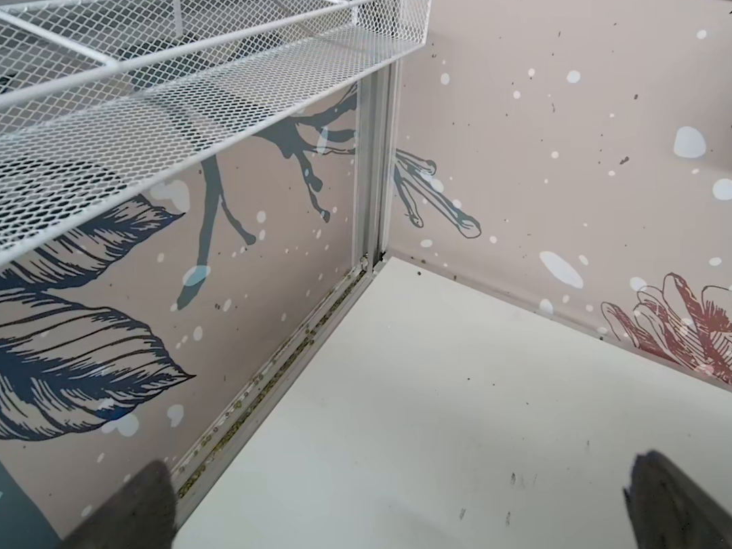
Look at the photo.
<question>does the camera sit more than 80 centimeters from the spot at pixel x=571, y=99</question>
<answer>no</answer>
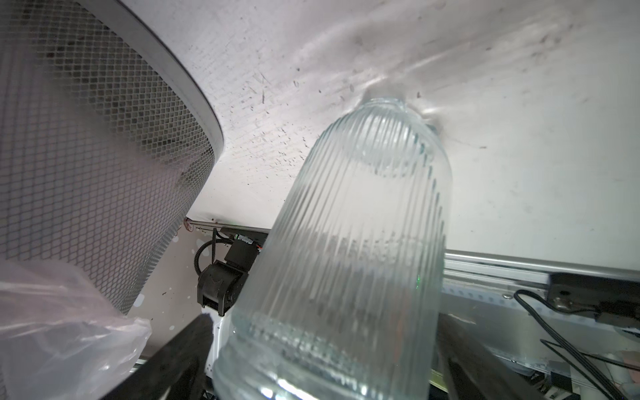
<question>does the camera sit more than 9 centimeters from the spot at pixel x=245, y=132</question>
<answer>yes</answer>
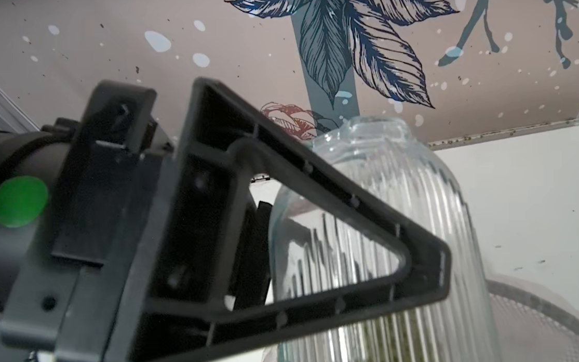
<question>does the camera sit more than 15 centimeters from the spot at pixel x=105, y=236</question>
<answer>no</answer>
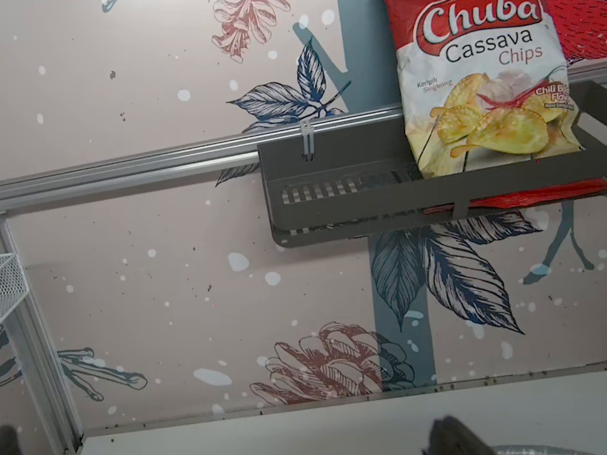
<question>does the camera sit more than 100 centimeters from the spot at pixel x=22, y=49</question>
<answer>no</answer>
